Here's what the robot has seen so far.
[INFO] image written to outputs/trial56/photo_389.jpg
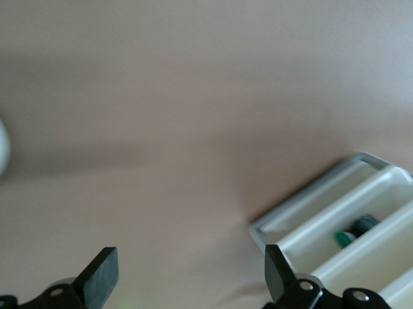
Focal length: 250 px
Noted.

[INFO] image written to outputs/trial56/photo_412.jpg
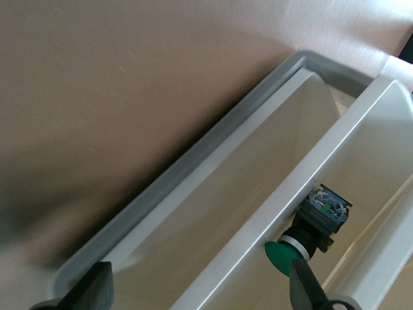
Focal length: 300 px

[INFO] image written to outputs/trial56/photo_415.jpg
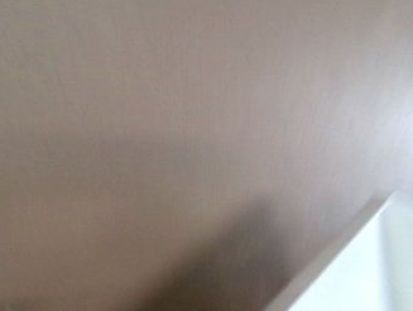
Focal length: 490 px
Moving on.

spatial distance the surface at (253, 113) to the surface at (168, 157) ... 73 millimeters
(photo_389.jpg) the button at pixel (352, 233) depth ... 459 millimeters
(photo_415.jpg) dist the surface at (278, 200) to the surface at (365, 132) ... 118 millimeters
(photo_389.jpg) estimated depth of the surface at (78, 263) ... 406 millimeters
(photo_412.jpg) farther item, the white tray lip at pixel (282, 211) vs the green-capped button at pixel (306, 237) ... the green-capped button
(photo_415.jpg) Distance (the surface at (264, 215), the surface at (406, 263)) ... 101 millimeters
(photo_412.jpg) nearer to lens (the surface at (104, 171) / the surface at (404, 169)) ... the surface at (104, 171)
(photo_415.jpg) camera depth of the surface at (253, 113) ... 326 millimeters
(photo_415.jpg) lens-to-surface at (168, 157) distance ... 284 millimeters
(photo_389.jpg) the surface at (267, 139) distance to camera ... 414 millimeters
